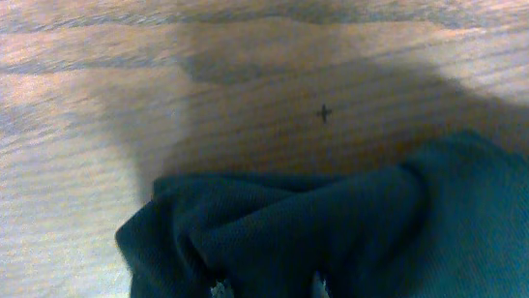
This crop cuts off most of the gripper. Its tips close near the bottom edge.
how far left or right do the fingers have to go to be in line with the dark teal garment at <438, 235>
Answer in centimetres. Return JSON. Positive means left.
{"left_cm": -5.5}
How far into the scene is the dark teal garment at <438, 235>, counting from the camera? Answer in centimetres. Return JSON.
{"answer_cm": 10.2}
